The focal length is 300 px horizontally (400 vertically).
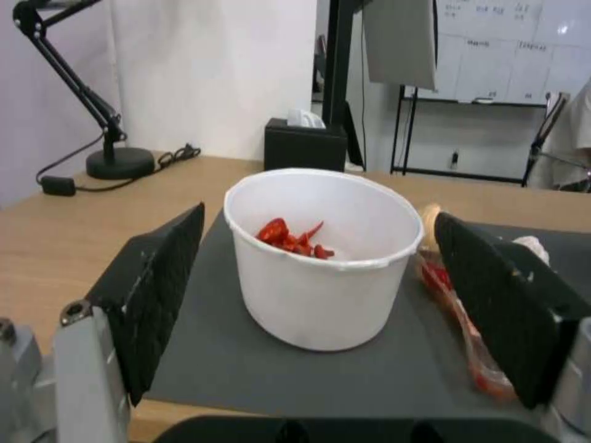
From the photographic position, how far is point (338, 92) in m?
0.914

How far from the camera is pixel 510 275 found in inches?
3.17

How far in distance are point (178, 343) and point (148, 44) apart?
702 millimetres

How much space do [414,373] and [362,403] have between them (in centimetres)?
6.6

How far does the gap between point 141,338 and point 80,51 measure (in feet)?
2.969

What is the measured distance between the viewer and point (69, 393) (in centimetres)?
5.8

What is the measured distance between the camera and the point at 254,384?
0.269 meters

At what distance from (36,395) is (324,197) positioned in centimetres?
39.8

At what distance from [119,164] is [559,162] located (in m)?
2.301

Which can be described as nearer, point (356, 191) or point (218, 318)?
point (218, 318)

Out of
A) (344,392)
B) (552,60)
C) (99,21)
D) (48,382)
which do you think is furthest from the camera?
(552,60)

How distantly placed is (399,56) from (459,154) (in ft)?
5.237

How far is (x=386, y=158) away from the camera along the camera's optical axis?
3.054 m

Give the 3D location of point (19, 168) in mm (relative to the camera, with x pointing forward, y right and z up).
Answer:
(820, -767, 113)

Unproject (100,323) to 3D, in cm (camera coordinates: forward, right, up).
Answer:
(7.1, -4.7, -1.8)

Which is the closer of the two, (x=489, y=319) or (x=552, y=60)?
(x=489, y=319)

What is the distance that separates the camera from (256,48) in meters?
0.767

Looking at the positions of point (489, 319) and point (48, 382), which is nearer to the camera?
point (48, 382)

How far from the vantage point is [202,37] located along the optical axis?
76.4cm

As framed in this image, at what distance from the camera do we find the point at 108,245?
0.434 metres

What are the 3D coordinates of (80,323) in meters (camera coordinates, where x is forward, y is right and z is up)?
(0.069, -0.050, -0.018)

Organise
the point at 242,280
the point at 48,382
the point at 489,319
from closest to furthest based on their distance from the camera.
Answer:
the point at 48,382
the point at 489,319
the point at 242,280

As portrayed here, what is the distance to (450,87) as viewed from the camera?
2.661m
